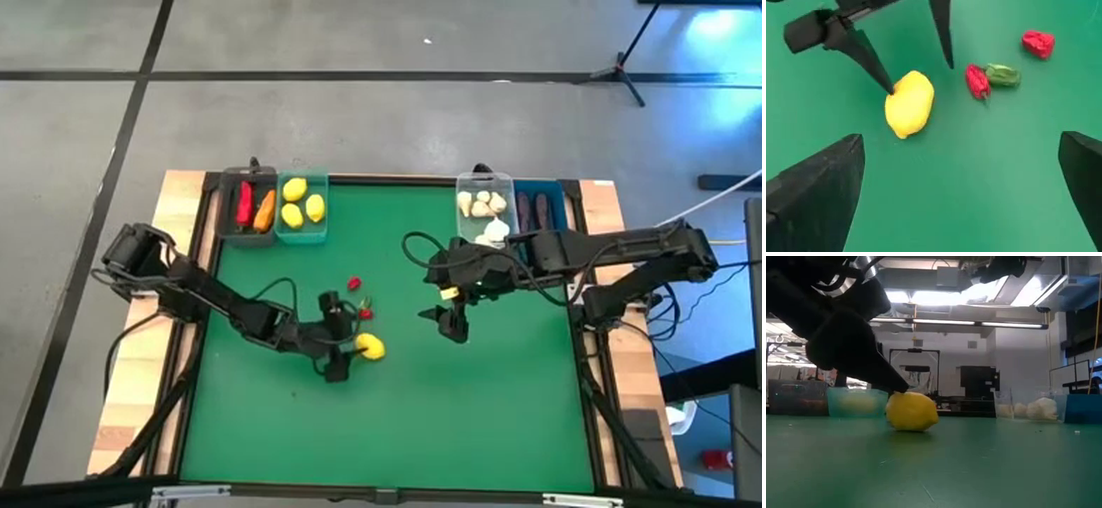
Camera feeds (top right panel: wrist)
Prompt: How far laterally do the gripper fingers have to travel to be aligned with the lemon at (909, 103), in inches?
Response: 1.0 to the left

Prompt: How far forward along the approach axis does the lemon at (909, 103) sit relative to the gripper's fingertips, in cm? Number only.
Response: 21.9

